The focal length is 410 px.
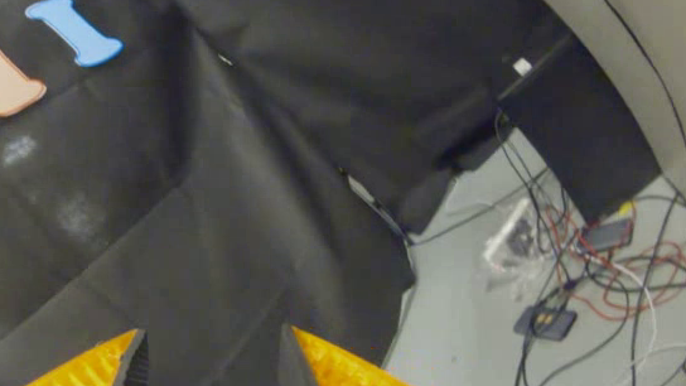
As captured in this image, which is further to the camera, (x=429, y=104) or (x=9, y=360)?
(x=429, y=104)

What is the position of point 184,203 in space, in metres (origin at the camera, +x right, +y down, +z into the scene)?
(-0.331, 0.028, 0.825)

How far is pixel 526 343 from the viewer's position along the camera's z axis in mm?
653

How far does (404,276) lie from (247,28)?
0.907m

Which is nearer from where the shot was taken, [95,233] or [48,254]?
[48,254]

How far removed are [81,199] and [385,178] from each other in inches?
32.92

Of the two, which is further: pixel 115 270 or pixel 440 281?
pixel 440 281

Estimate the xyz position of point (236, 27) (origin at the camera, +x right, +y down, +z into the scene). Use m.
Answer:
(-0.275, -0.537, 1.049)

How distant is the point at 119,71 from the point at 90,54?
0.281ft

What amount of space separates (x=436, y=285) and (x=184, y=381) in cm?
66.7

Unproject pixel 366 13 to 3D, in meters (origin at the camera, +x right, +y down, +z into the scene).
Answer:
(0.087, -0.519, 0.975)

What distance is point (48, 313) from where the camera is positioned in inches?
21.32

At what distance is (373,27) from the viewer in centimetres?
99.4

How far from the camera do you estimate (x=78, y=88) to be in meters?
0.739

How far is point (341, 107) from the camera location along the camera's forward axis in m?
1.142

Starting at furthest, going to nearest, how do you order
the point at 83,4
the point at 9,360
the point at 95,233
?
1. the point at 83,4
2. the point at 95,233
3. the point at 9,360

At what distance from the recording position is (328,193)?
1.097 metres

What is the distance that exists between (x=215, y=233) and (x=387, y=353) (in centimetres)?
54.9

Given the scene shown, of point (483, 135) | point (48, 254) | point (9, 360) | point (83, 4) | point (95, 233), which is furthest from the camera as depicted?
point (483, 135)

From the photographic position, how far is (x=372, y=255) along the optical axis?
43.24 inches

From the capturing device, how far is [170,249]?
29.80 inches

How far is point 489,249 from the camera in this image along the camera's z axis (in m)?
0.936

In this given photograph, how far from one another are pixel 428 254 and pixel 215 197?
0.648 meters
